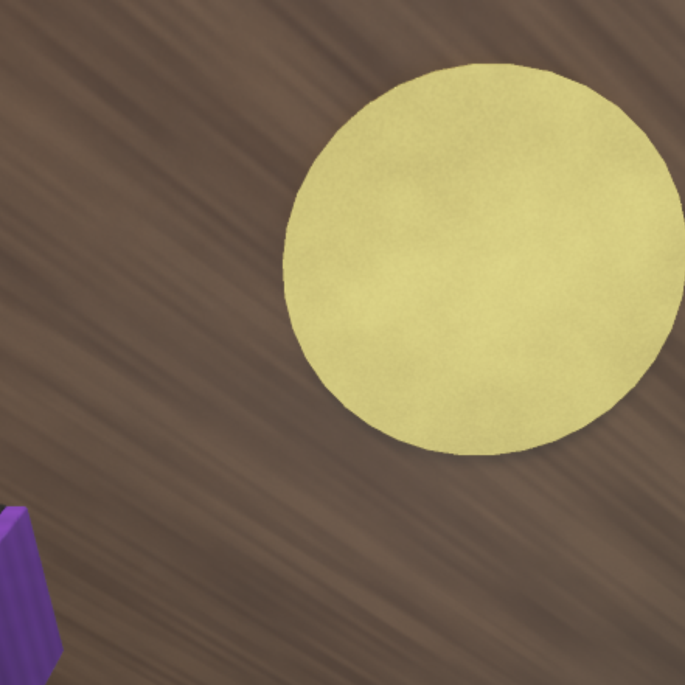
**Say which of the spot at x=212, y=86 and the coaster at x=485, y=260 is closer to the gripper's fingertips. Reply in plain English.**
The coaster is nearer.

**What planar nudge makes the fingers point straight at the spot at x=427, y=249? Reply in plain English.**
Correction is 0.5 centimetres right and 1.3 centimetres up.

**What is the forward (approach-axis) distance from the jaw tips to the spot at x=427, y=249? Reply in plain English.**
Roughly 9.1 centimetres.

